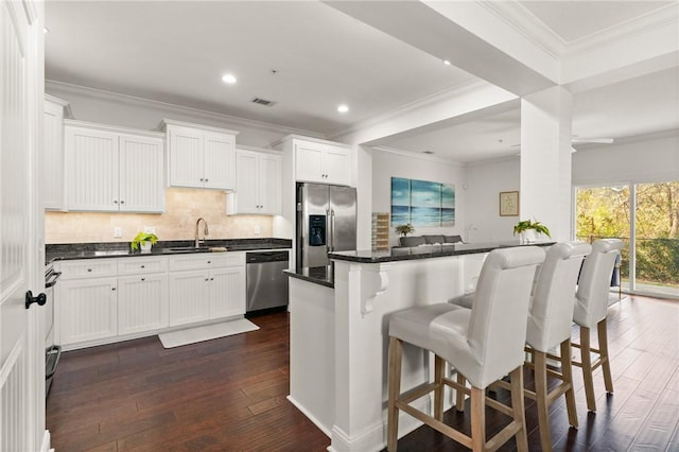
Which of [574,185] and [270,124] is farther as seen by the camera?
[574,185]

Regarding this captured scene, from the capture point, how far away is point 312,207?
16.2 feet

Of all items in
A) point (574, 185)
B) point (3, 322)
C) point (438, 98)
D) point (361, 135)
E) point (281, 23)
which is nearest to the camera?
point (3, 322)

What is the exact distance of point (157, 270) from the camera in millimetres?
3820

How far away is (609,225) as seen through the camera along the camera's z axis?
656 centimetres

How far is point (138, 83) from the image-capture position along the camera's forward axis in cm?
379

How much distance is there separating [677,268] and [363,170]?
5549 mm

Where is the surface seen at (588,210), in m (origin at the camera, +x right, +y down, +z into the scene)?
(4.95, -0.31, 6.85)

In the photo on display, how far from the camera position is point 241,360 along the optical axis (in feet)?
10.4

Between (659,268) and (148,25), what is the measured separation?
320 inches

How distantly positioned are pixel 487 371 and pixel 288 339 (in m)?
2.57

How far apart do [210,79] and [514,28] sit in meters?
2.91

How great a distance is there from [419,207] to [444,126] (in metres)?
3.50

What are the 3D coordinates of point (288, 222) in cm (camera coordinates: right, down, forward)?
(-75, -5, 500)

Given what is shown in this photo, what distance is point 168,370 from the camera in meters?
2.94

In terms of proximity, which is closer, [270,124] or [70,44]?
[70,44]

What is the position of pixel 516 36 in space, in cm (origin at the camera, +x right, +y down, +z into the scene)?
(131, -141, 256)

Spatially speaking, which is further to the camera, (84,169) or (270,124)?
(270,124)

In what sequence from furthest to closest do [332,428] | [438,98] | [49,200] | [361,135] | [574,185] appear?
1. [574,185]
2. [361,135]
3. [438,98]
4. [49,200]
5. [332,428]

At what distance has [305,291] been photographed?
2.27 metres

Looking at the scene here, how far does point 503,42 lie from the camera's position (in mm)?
2447

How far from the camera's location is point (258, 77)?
368 cm

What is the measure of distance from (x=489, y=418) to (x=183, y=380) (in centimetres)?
228
